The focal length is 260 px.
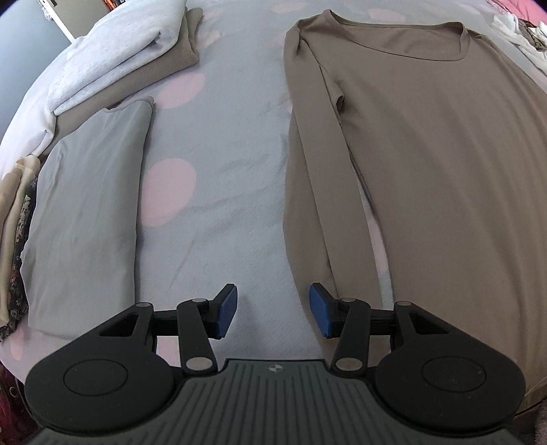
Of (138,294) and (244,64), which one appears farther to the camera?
(244,64)

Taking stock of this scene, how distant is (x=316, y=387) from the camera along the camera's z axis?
0.170ft

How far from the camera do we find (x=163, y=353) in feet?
0.550

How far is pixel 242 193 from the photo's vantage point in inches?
8.14

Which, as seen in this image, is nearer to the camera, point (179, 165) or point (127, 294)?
point (127, 294)

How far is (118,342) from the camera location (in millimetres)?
61

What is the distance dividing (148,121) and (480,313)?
0.373 meters

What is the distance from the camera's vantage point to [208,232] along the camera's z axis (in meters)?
0.200

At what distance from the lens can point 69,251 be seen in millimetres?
202

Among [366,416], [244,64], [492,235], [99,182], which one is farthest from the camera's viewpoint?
[244,64]

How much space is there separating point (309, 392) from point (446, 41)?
0.474 meters

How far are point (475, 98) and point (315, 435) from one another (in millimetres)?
339

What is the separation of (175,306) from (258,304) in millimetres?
69

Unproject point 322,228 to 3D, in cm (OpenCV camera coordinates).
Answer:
(3.5, 0.1, 17.9)

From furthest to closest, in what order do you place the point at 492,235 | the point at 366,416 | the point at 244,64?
1. the point at 244,64
2. the point at 492,235
3. the point at 366,416

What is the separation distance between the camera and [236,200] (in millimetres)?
206

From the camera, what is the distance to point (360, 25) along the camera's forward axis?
275mm

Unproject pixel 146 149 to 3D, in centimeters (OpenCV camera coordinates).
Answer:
(-14.3, -8.8, 25.3)

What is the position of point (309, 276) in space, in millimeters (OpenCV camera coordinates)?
(25, 34, 172)

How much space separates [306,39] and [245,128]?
168mm

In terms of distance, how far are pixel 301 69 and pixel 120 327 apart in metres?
0.276

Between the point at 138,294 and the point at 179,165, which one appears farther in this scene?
the point at 179,165

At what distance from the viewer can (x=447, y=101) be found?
201mm
